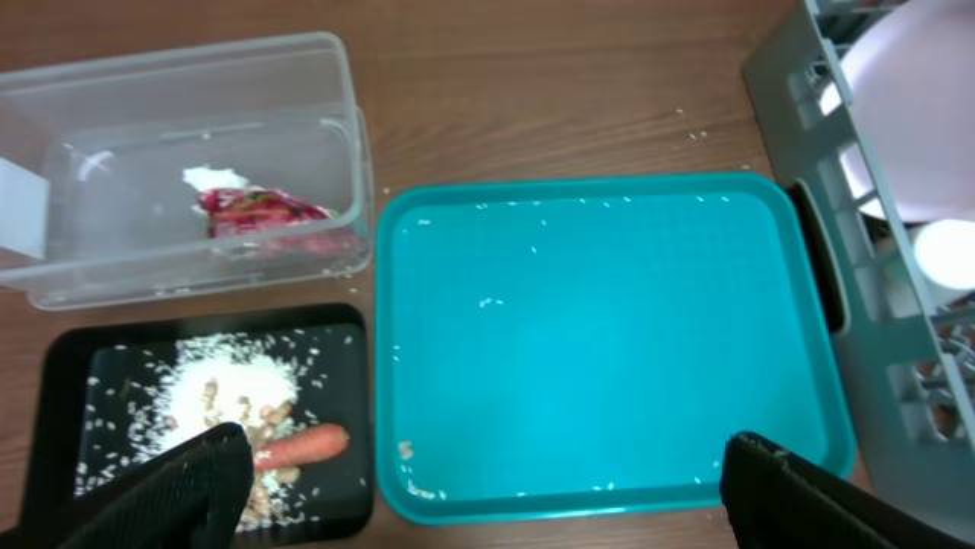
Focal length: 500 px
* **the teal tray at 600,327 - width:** 0.411 m
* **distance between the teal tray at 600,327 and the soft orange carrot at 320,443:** 0.266 m
